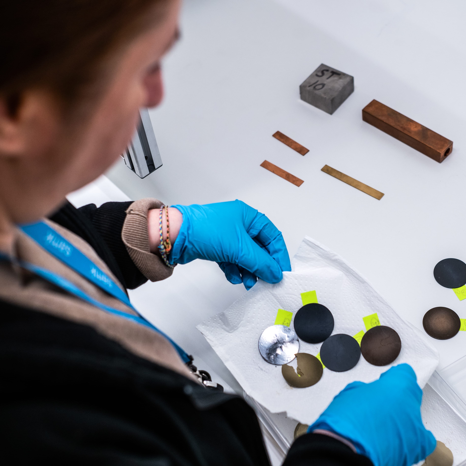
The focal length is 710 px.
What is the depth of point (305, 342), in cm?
78.3
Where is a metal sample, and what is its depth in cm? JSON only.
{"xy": [407, 130], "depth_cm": 95.0}
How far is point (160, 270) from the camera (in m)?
0.748
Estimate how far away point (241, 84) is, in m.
1.058
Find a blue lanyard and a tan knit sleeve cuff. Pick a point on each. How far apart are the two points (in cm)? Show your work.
Blue lanyard: pixel (86, 271), depth ≈ 56.4 cm
Tan knit sleeve cuff: pixel (141, 240), depth ≈ 72.6 cm
Offset in the image plane ≈ 2.3 cm
Depth offset = 72.6 - 56.4 = 16.2 cm
Distance = √(offset in the image plane² + depth offset²) = √(2.3² + 16.2²) = 16.4 cm
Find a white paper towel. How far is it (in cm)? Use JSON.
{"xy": [348, 321], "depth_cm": 78.2}
